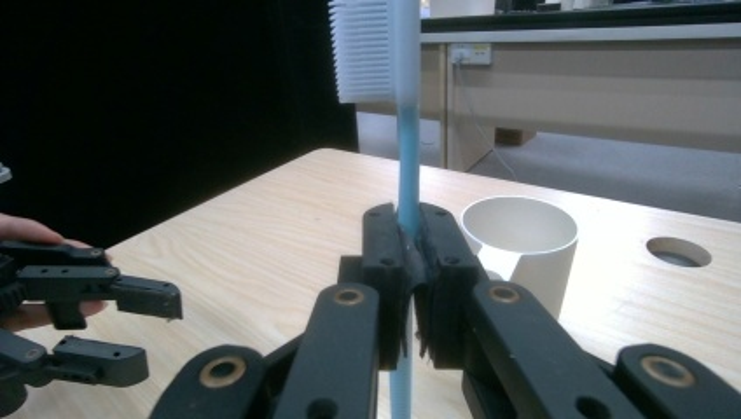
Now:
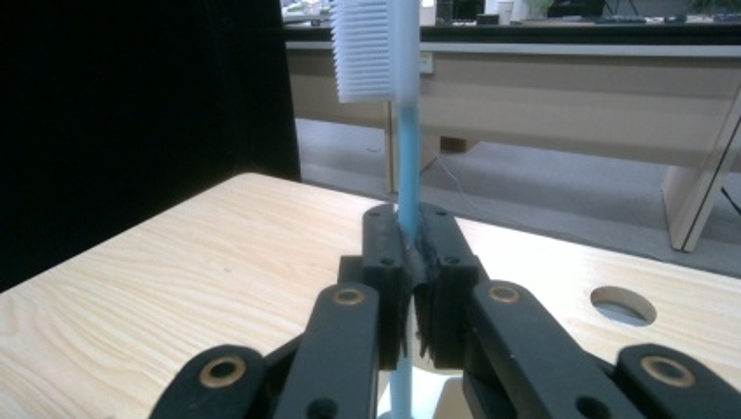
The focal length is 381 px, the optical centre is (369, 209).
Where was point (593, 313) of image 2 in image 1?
[649, 257]
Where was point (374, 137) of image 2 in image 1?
[429, 128]
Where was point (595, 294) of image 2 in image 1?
[650, 242]
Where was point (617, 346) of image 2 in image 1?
[670, 281]
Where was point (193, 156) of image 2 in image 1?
[263, 143]
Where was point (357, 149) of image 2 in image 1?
hidden
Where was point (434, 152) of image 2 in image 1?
[490, 144]
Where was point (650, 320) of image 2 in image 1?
[706, 263]
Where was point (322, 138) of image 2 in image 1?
[376, 132]
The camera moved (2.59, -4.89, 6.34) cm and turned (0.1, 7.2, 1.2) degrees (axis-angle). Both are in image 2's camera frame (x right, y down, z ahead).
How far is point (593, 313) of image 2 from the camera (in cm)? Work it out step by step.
Match in image 1: (649, 257)
Lens distortion: small
Without the rotation = (649, 257) rotated by (-0.1, -7.2, -1.2) degrees = (582, 249)
Parallax in y = 249 - 313 = -64 px
Pixels from centre = 249 - 209 = 40 px
Depth = (focal length * move down - pixels from centre * move ahead) / parallax = (381 * (-4.89) - 40 * 6.34) / (-64) = (-1863.09 - 253.6) / (-64) = -2116.69 / (-64) = 33.1 cm
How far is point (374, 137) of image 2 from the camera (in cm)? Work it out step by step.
Match in image 1: (429, 128)
Lens distortion: small
Without the rotation = (429, 128) rotated by (-0.1, -7.2, -1.2) degrees = (379, 129)
Parallax in y = 129 - 137 = -8 px, too small to triangulate
Estimated depth ~ 261.2 cm
